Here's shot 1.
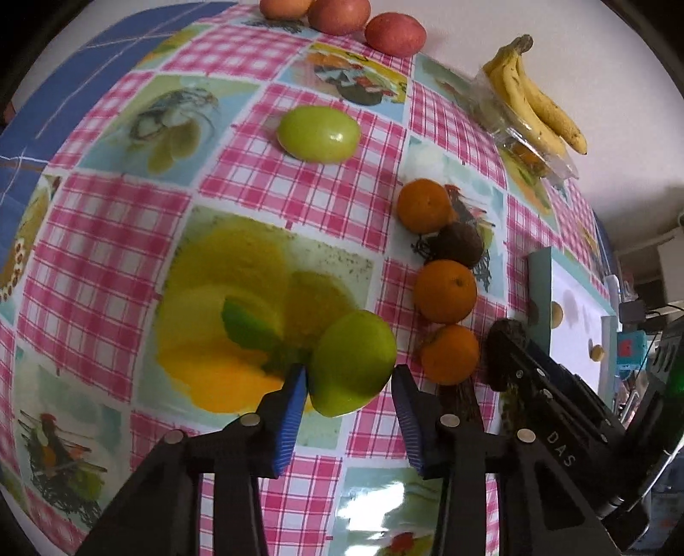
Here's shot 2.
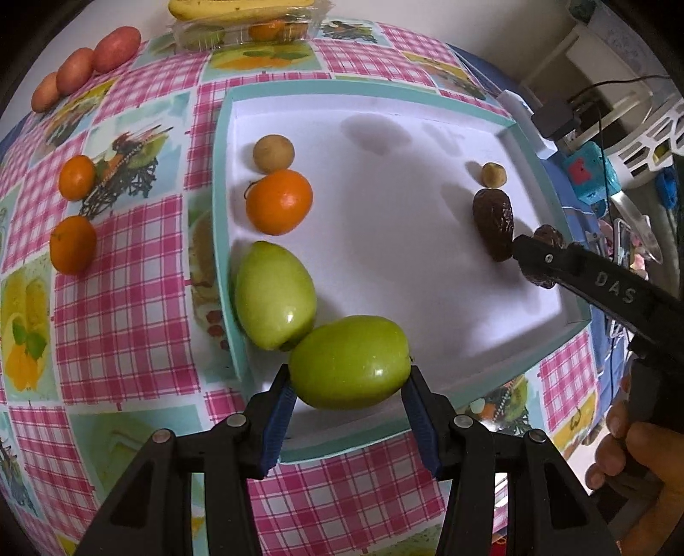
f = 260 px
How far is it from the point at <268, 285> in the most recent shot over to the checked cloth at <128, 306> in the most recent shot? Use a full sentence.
Measured point to point, the point at <268, 285> in the most recent shot and the checked cloth at <128, 306> in the most recent shot are 9.9 cm apart.
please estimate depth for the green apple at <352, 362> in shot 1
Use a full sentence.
Measured from the camera, the green apple at <352, 362> in shot 1 is 10.5 cm away.
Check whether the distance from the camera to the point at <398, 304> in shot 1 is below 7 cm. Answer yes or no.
no
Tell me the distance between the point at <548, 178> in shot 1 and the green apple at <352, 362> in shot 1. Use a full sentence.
The real-world distance between the point at <548, 178> in shot 1 and the green apple at <352, 362> in shot 1 is approximately 44.5 cm.
